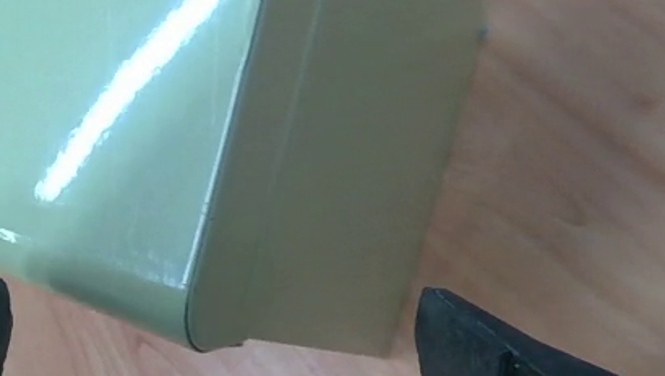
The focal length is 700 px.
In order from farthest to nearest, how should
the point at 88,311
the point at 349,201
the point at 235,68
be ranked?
the point at 88,311 > the point at 349,201 > the point at 235,68

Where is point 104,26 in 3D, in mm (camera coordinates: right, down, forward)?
(-47, -33, 140)

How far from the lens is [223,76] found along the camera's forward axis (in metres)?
0.131

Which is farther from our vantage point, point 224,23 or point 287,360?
point 287,360

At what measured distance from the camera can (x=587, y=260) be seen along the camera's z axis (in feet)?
0.943

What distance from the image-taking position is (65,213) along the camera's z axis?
0.454ft

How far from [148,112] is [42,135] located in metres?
0.026

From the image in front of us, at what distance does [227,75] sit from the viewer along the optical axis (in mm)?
131

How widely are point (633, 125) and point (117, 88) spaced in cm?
22.6

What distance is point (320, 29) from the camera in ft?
0.515

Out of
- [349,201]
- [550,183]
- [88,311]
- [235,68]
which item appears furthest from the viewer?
[88,311]

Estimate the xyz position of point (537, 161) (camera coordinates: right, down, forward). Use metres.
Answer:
(0.083, -0.011, 0.302)

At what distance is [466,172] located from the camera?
309 mm

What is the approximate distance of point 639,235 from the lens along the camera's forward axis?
28.5 cm

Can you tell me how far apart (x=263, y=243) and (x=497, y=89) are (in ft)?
0.617

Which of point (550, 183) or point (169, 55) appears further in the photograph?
point (550, 183)

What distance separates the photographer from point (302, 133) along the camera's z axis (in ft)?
0.530

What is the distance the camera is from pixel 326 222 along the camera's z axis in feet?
0.631

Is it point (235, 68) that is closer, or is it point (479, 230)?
point (235, 68)

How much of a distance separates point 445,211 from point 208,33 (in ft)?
0.633

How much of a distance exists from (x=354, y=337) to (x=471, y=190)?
3.61 inches

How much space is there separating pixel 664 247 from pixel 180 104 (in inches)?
8.55

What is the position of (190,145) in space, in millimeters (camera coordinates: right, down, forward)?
(-27, -8, 131)
